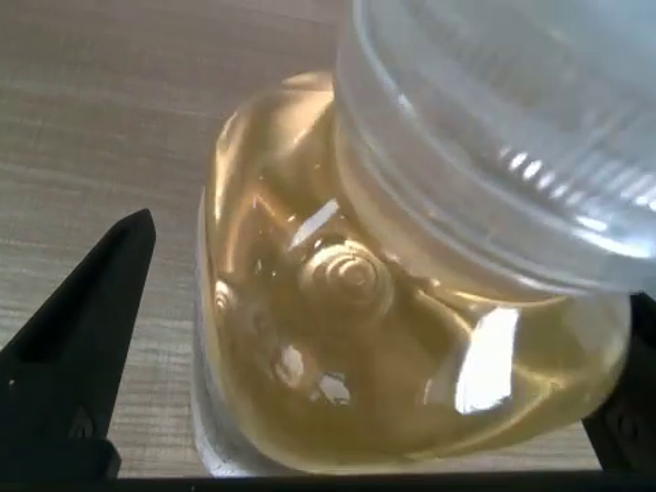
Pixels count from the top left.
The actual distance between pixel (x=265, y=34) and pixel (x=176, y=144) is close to 4.2 inches.
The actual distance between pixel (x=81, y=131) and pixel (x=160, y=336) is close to 4.4 inches.
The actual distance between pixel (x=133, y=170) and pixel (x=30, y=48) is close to 3.7 inches.
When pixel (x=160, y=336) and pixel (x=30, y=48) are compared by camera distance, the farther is pixel (x=30, y=48).
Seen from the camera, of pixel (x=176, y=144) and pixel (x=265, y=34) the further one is pixel (x=265, y=34).
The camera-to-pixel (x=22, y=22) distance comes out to 9.0 inches.
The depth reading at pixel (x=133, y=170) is 8.1 inches.
